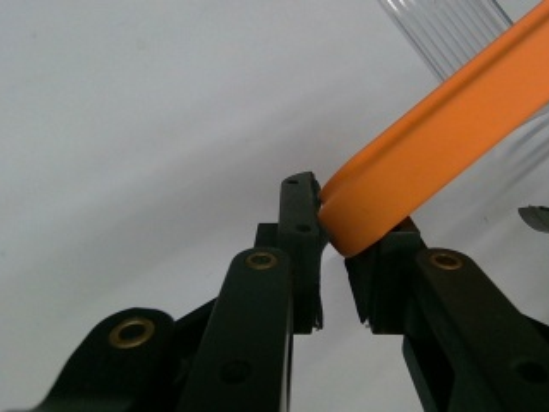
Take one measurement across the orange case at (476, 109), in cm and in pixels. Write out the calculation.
True size ≈ 1.8 cm
Opposite edges: (451, 78), (500, 139)
Apparent size = √((500 - 451)² + (139 - 78)²) = 78 px
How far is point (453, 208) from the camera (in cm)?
27.7
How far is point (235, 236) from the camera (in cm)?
23.5
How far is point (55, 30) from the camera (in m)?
0.24
